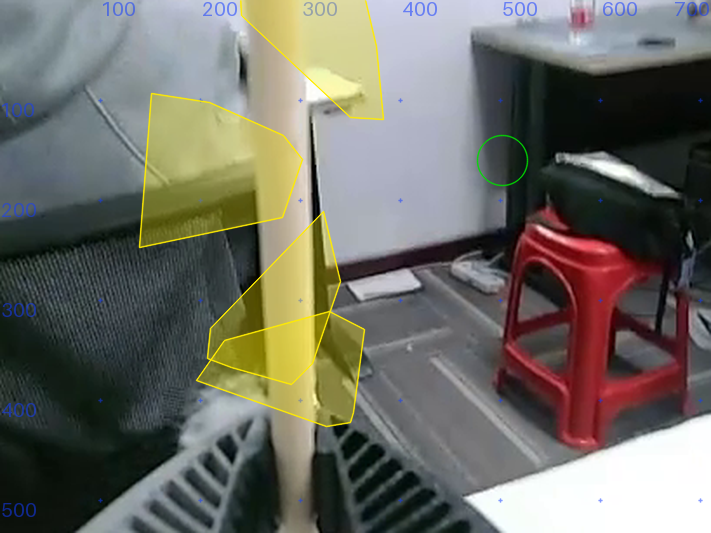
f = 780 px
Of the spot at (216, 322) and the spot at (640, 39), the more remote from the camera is the spot at (640, 39).
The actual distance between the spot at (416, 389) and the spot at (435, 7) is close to 1.11 m.
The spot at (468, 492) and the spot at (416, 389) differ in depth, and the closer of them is the spot at (468, 492).
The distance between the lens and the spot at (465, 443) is 1.68 m.
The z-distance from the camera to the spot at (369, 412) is 1.81 m.
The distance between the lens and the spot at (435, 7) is 2.27 m.
